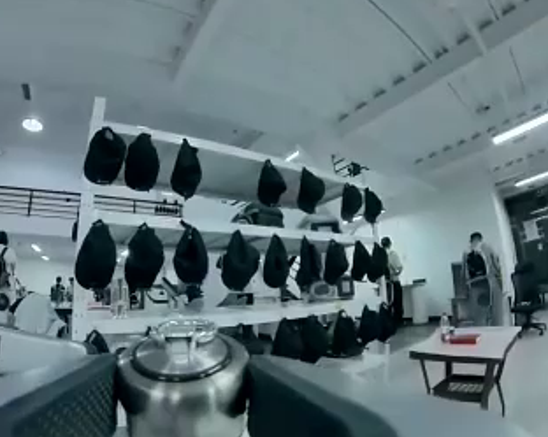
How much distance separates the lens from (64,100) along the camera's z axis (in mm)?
3749

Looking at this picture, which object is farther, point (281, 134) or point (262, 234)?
point (281, 134)

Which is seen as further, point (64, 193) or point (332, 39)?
point (64, 193)

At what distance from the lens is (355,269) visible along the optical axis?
1766 mm

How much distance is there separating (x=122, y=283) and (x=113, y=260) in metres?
0.12

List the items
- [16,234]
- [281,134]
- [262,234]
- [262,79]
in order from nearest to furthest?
[262,234], [262,79], [281,134], [16,234]

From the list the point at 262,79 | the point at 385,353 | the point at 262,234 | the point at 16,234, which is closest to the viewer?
the point at 262,234

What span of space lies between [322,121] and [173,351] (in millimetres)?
3175

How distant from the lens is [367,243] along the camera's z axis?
1936 millimetres

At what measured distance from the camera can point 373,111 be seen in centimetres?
274.5

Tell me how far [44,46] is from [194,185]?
169.7 centimetres

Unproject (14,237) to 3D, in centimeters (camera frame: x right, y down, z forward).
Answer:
(-616.4, 46.3, 439.6)

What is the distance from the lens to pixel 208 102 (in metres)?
2.23

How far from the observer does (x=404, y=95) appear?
2.48 metres

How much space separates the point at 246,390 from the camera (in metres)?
0.09

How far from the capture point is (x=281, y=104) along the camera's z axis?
265.5cm

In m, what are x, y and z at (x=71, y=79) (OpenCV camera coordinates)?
(-1.564, -1.187, 1.588)

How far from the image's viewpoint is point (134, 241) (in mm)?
866

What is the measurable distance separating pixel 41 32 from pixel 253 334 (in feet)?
7.71

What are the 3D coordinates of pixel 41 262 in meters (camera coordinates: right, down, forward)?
(-5.713, 1.133, 4.879)

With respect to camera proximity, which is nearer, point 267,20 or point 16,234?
point 267,20

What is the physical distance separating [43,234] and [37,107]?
10.155 feet

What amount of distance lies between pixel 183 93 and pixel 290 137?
3.803 ft
